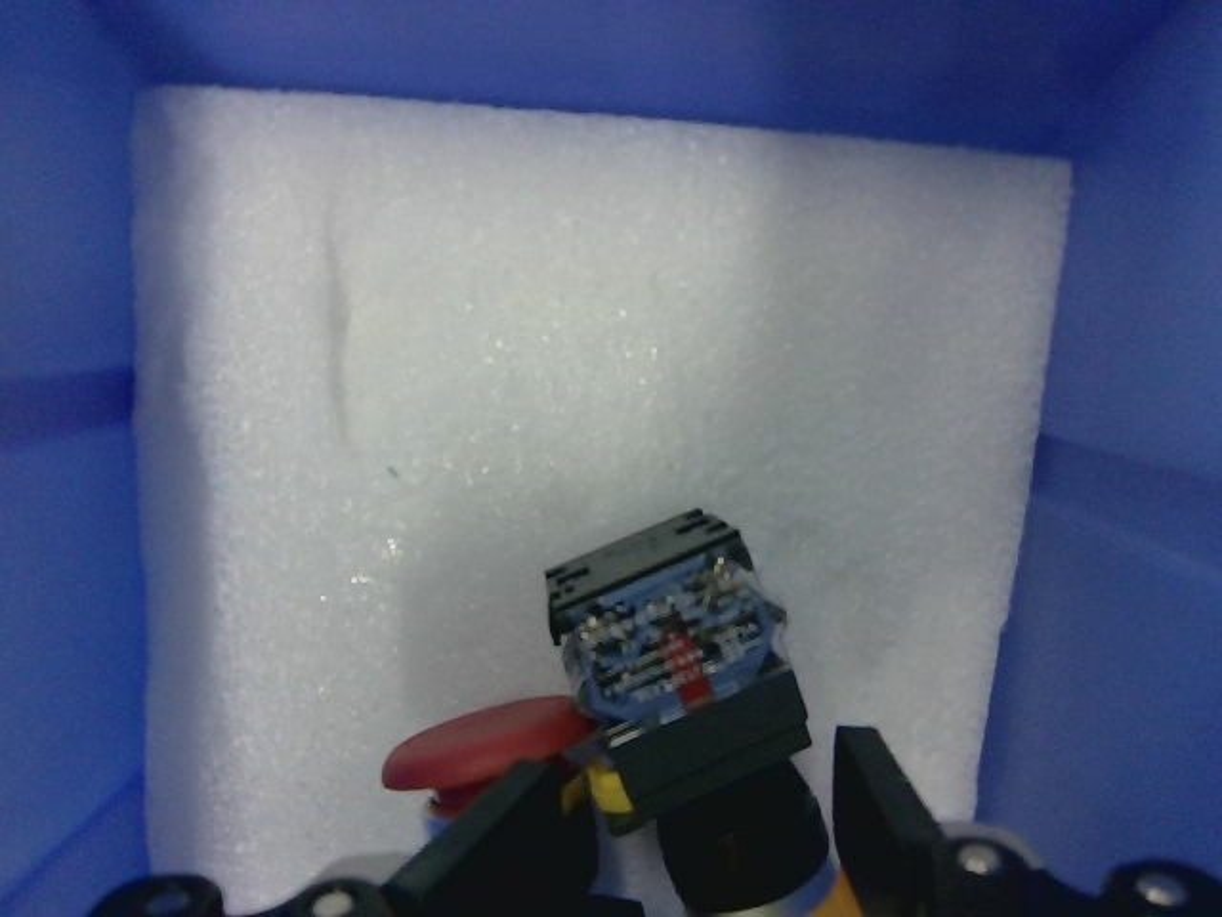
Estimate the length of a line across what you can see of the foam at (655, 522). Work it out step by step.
Physical size: about 18.9 cm
Edge pixels: (141, 495), (1016, 542)
Apparent size = sqrt((1016 - 141)^2 + (542 - 495)^2) = 876 px
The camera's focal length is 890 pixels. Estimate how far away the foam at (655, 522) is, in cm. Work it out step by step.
Distance = focal length * physical size / apparent size = 890 * 18.9 / 876 = 19.2 cm
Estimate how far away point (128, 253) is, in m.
0.181
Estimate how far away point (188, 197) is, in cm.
18.1
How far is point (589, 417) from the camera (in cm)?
18.8
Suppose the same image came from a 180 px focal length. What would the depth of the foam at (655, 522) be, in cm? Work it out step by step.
Distance = focal length * physical size / apparent size = 180 * 18.9 / 876 = 3.9 cm
